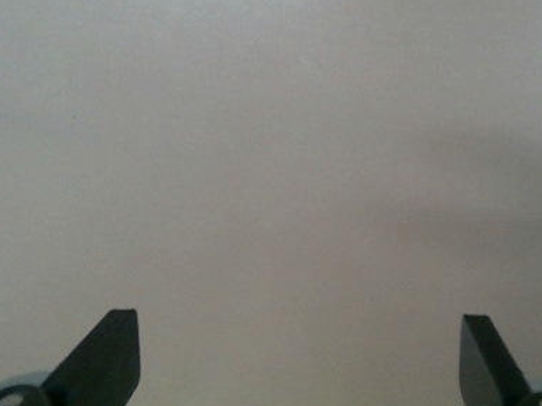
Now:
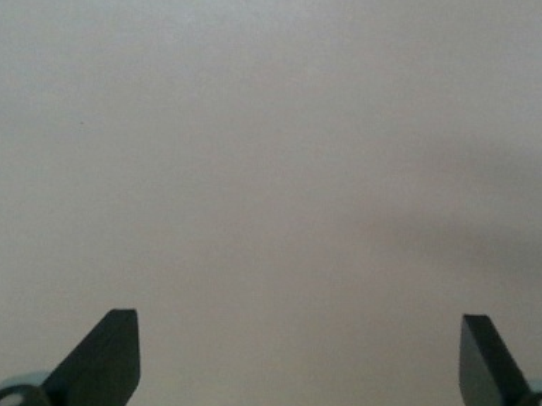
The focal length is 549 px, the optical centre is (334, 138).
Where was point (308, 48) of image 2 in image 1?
[301, 37]
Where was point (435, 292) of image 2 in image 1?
[434, 283]
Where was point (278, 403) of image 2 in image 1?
[278, 396]
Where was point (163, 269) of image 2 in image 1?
[158, 263]
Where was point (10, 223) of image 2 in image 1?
[4, 219]
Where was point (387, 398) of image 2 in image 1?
[387, 389]
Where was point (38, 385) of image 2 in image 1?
on the gripper
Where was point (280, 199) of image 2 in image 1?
[275, 191]
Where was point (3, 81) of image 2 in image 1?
out of view
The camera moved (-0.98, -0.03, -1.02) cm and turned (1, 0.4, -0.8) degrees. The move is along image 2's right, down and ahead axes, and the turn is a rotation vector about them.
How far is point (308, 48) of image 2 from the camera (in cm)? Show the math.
In image 1: (301, 37)
Lens distortion: small
Corrected for the turn = (301, 37) rotated by (-1, -0.4, 0.8) degrees = (299, 46)
Disparity in x = 299 − 308 = -9 px, too small to triangulate
Depth by eye ≈ 60.2 cm
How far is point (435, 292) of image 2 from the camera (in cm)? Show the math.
In image 1: (434, 283)
Lens distortion: small
Corrected for the turn = (434, 283) rotated by (-1, -0.4, 0.8) degrees = (428, 294)
Disparity in x = 428 − 435 = -7 px, too small to triangulate
Depth by eye ≈ 63.1 cm
